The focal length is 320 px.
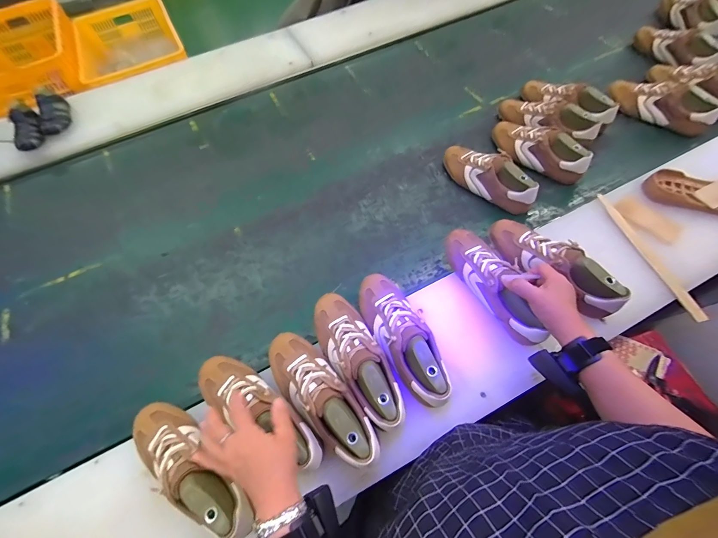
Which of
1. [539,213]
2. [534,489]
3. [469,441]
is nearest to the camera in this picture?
[534,489]

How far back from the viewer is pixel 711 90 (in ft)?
2.750

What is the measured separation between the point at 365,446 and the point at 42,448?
2.012 ft

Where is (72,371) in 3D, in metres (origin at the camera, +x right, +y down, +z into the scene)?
(-0.585, 0.209, 0.654)

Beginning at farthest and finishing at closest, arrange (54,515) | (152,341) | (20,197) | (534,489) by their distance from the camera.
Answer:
1. (20,197)
2. (152,341)
3. (54,515)
4. (534,489)

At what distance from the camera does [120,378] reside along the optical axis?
25.63 inches

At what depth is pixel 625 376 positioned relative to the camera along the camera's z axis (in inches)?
16.30

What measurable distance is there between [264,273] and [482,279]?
46.2 cm

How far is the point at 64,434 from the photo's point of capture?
23.53 inches

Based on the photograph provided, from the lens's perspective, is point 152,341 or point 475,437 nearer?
point 475,437

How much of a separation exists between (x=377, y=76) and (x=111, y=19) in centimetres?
155.9

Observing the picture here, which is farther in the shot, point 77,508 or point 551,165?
point 551,165

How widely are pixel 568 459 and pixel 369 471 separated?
0.354 metres

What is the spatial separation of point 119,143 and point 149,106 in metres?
0.154

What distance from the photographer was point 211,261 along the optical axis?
2.446ft

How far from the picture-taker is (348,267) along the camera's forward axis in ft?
2.420

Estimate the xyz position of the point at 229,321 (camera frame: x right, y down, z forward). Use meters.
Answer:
(-0.272, 0.111, 0.676)

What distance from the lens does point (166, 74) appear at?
1.015 m

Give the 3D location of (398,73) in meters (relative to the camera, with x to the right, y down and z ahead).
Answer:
(0.133, -0.660, 1.081)

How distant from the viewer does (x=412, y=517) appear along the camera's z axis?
252 mm

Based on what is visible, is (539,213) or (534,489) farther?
(539,213)

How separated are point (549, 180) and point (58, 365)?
3.917 ft

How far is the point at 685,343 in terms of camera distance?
31.19 inches
